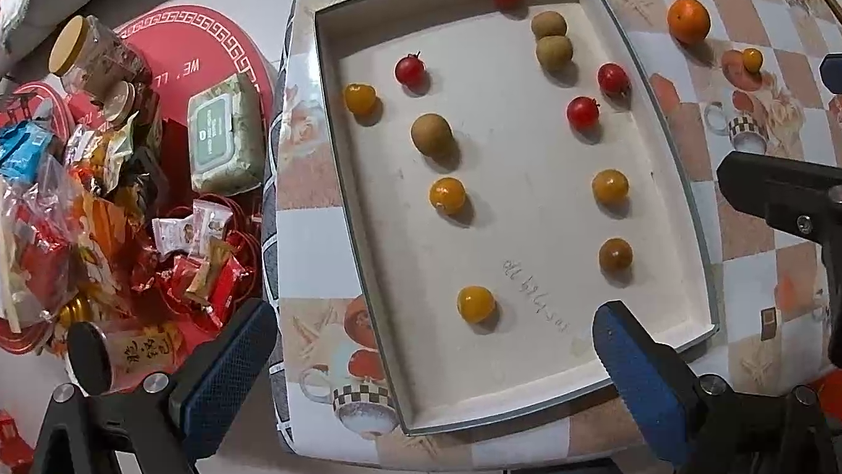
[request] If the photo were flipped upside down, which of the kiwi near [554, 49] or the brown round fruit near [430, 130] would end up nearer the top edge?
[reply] the brown round fruit
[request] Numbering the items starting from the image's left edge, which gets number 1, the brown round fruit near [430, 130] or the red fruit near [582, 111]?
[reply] the brown round fruit
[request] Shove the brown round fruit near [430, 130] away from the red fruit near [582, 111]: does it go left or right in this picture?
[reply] left
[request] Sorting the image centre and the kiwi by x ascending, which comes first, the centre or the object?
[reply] the centre
